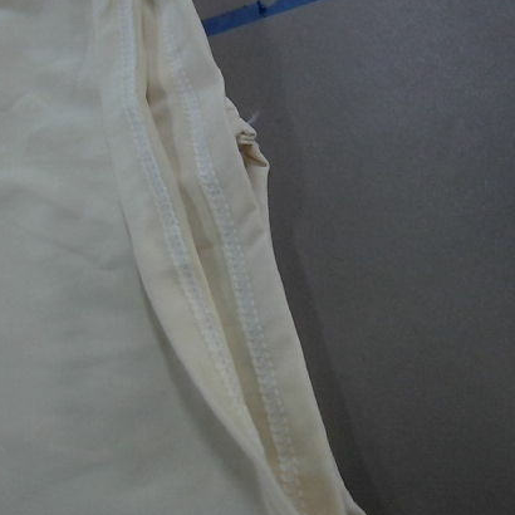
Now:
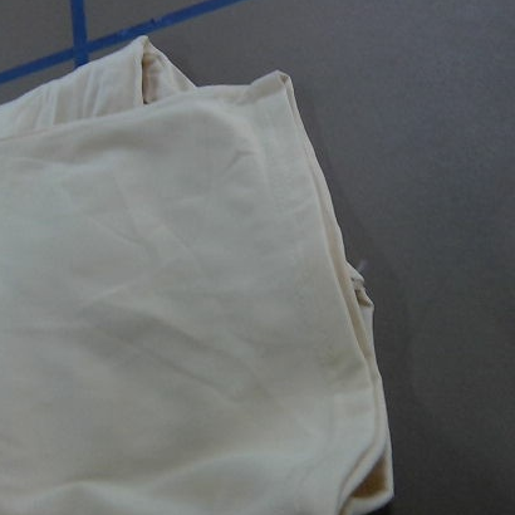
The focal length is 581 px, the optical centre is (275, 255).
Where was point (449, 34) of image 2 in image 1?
out of view
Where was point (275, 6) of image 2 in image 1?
[278, 36]
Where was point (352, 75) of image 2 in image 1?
[390, 141]
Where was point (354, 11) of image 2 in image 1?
[389, 47]
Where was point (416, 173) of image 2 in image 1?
[491, 294]
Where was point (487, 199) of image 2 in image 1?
out of view
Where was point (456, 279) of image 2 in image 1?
out of view
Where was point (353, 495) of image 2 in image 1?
out of view
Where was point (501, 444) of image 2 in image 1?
out of view
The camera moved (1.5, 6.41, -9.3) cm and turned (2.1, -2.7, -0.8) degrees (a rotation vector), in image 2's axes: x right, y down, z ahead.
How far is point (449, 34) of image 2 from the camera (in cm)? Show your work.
Same point in image 1: out of view, so can't triangulate
Depth ≈ 32.1 cm
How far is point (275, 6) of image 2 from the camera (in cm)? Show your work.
Same point in image 1: (278, 36)
Lens distortion: small
Without the rotation = (278, 36) rotated by (-2.1, 2.7, 0.8) degrees = (308, 60)
Disparity in y = 60 - 6 = 54 px
Pixels from centre = 60 - 255 = -195 px
Depth = (focal length * move down - pixels from centre * move ahead) / disparity = (581 * 6.41 - (-195) * (-9.3)) / 54 = (3724.21 - 1813.5) / 54 = 1910.71 / 54 = 35.4 cm
